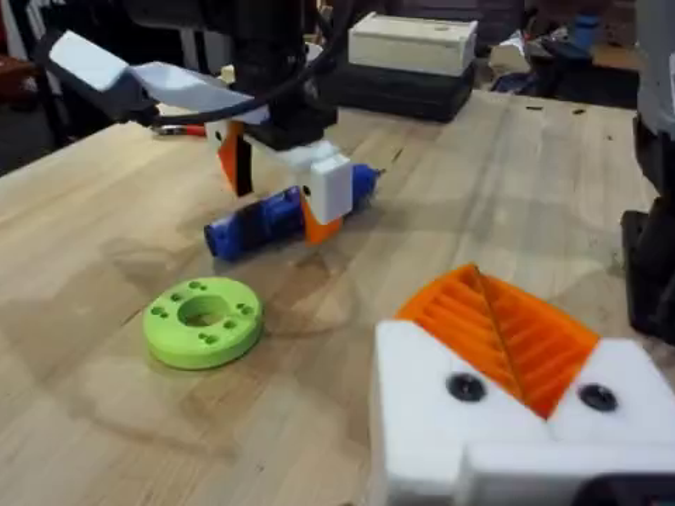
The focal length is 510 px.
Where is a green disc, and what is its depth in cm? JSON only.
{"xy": [204, 316], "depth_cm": 41.2}
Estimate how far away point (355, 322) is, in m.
0.418
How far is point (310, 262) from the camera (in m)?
0.484
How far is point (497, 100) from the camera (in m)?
0.884
